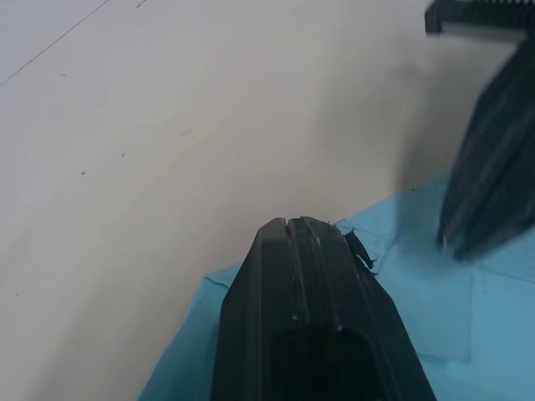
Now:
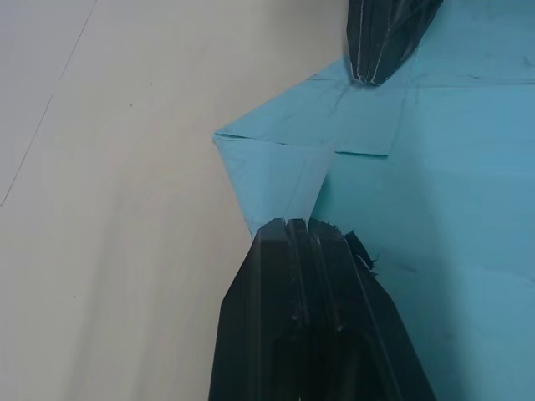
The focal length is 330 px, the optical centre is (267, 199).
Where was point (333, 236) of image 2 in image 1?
on the gripper
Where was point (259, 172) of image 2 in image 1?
hidden
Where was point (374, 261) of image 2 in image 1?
moved
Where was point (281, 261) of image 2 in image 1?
on the gripper
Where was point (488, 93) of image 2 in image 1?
out of view
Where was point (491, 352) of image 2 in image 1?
out of view
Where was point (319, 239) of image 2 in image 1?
on the gripper
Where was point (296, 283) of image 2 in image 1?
on the gripper
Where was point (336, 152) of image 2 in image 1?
hidden
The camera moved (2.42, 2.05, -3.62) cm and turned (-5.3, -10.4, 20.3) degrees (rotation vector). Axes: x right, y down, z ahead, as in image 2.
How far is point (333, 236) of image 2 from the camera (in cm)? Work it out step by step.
Match in image 1: it moves with the camera, so can't triangulate
Depth ≈ 7.4 cm
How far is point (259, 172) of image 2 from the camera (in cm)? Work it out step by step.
Match in image 1: hidden, so can't triangulate
Depth ≈ 11.1 cm
